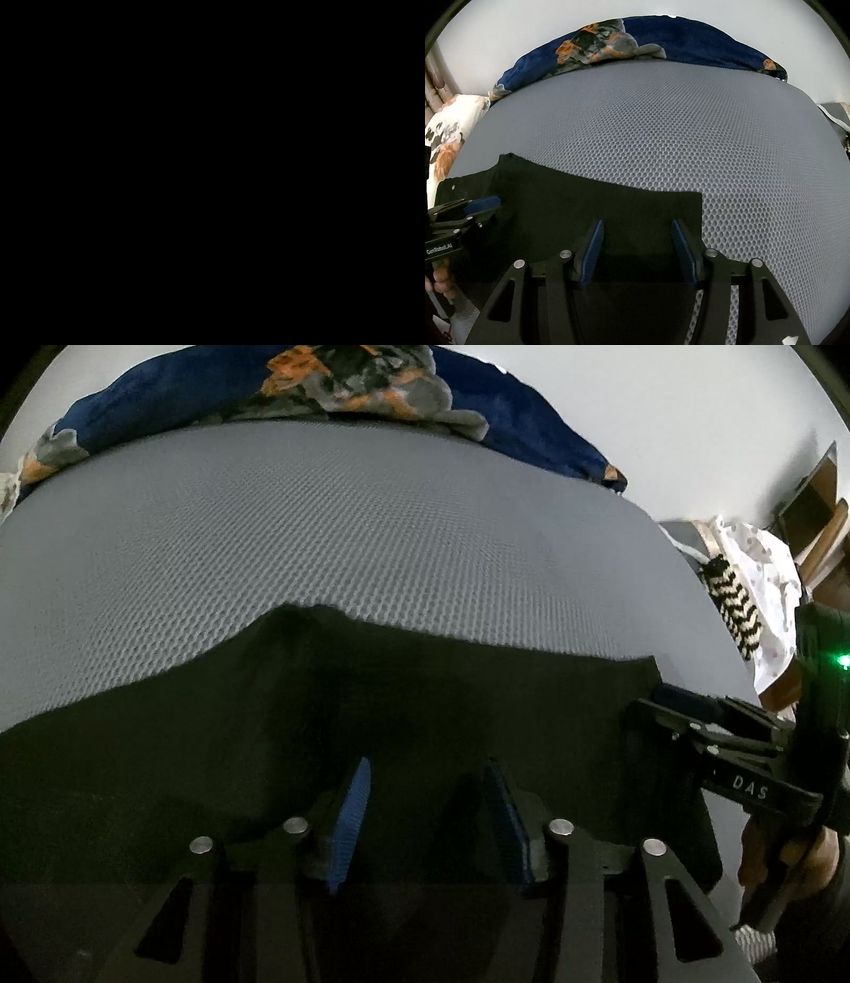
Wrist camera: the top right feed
- What is the depth value of the point at 666,181? No need to be exact. Answer in a sentence.
- The point at 666,181 appears at a camera distance of 155mm.
- The point at 689,273 is how far from the point at 581,185? No need to be exact. Answer in a sentence.
- In the real scene, the point at 581,185 and the point at 689,273 are separated by 126mm, point to point.
- Compare the depth of the point at 689,273 and the point at 735,245. Which is farther? Answer in a sentence.
- Ranking the point at 689,273 and the point at 735,245 by depth, the farther comes out as the point at 735,245.
- Check the photo: how much farther is the point at 581,185 than the point at 714,272? No need to be exact. Answer in a sentence.
- Relative to the camera, the point at 581,185 is deeper than the point at 714,272 by 96mm.
- Say the depth of the point at 721,55. No need to be exact. Answer in a sentence.
- From the lens, the point at 721,55 is about 266mm away.
